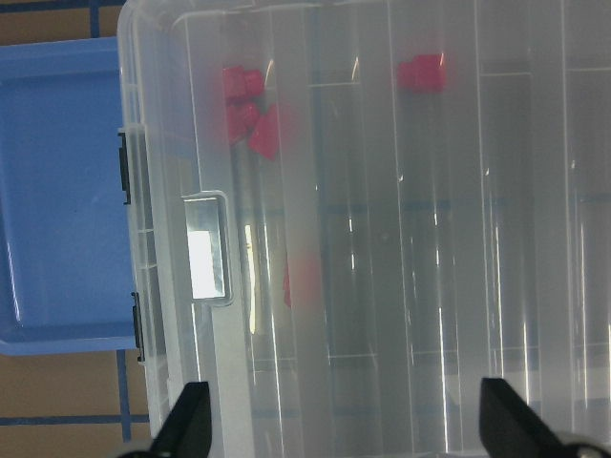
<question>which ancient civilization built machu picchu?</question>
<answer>the inca built machu picchu.</answer>
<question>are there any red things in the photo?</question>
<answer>yes, there are some small red pieces showing through the clear plastic.</answer>
<question>What is the depth value of the dark latch at (124, 167)?</question>
<answer>around 29.9 centimeters</answer>
<question>Estimate the distance between the camera and the point at (70, 276).</question>
<answer>around 50.2 centimeters</answer>
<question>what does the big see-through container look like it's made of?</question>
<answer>it looks like clear plastic.</answer>
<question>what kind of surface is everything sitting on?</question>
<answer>it's a brown surface with dark blue lines crossing it.</answer>
